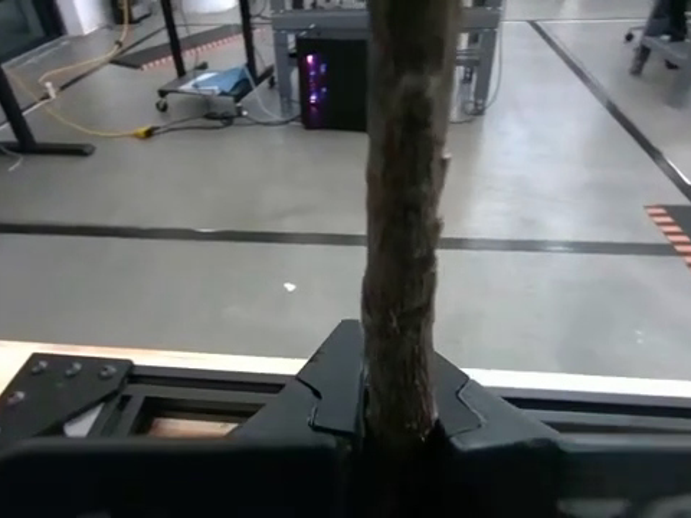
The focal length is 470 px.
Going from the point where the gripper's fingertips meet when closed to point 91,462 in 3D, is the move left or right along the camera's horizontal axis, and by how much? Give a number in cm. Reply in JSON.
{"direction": "left", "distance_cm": 2.6}

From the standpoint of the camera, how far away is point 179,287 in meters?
1.608

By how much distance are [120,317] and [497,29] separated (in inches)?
91.04

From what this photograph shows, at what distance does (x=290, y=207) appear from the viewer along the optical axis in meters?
2.004

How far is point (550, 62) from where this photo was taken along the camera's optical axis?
3.410m

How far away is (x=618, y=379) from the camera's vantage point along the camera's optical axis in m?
0.253

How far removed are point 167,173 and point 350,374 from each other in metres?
2.423

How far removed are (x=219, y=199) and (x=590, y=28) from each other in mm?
3748

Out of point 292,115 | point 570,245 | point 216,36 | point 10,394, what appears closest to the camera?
point 10,394

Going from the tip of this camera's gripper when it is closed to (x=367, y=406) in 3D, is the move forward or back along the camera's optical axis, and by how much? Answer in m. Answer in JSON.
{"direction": "back", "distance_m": 0.040}

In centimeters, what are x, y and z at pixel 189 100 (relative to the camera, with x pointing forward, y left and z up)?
(310.0, 104.8, 106.6)

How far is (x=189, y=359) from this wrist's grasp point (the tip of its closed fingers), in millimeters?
184

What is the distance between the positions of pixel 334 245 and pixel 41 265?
1.117m

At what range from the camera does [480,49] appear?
261.2cm

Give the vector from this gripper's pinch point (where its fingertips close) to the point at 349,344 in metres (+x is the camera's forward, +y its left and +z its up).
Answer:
(-0.019, 0.006, 0.003)

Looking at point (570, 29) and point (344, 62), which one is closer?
point (344, 62)

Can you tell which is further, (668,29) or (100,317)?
(668,29)

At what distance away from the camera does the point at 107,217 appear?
77.68 inches

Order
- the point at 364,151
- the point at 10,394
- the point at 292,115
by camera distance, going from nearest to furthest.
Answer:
the point at 10,394 → the point at 364,151 → the point at 292,115

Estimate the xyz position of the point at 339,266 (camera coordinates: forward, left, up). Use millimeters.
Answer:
(1676, 24, -29)

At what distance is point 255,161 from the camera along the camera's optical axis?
2367mm

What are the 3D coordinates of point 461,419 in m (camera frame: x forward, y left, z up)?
(0.063, -0.015, -0.022)

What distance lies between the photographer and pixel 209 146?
2522 millimetres

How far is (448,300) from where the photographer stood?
5.000 ft

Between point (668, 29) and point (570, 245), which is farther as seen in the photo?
point (668, 29)

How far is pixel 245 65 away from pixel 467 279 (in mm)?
2287

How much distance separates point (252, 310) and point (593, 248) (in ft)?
4.062
